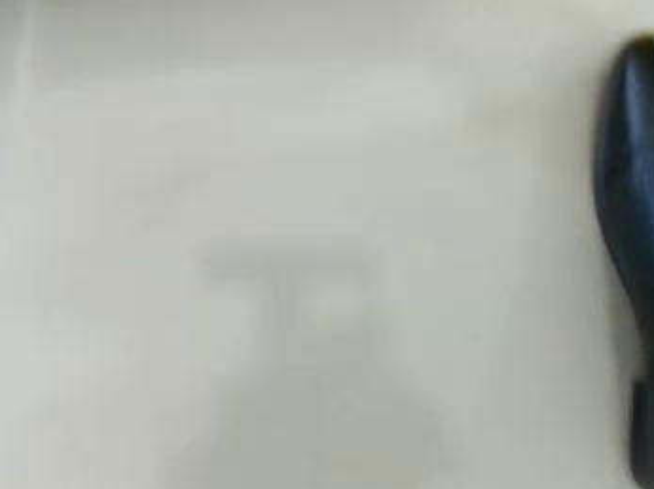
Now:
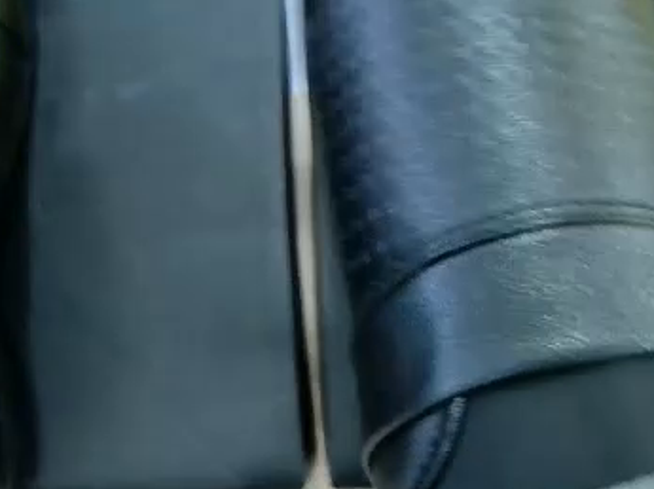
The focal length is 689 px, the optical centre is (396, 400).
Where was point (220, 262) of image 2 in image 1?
out of view
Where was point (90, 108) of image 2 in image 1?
out of view
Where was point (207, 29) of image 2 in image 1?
out of view
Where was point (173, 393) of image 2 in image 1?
out of view
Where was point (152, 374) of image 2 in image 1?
out of view
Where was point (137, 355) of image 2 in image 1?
out of view
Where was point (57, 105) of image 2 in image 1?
out of view
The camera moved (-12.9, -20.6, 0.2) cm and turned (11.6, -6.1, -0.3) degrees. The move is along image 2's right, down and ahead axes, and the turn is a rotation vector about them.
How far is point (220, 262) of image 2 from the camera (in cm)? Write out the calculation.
Same point in image 1: out of view, so can't triangulate
Depth by eye ≈ 26.9 cm
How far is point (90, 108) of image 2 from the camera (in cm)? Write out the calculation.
Same point in image 1: out of view, so can't triangulate
Depth by eye ≈ 24.9 cm
